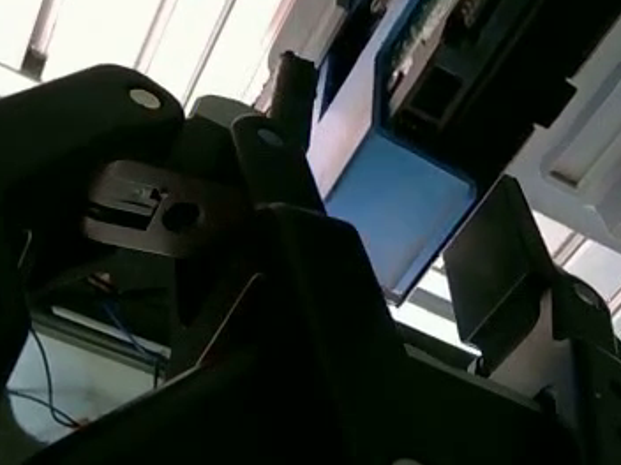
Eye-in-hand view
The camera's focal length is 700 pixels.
Query: So how far is pixel (346, 20) from pixel (276, 2)?
[A] 7.7 in
[B] 3.9 in
[C] 2.0 in
Result: C
Query: does pixel (29, 228) exceed 8 in in distance from the camera
[A] No
[B] Yes
Result: A
Query: Is it more than 2 in from the camera to pixel (346, 421)?
[A] Yes
[B] No
Result: A
Query: Which is further into the scene, pixel (276, 2) or pixel (404, 370)?
[A] pixel (404, 370)
[B] pixel (276, 2)
Result: B
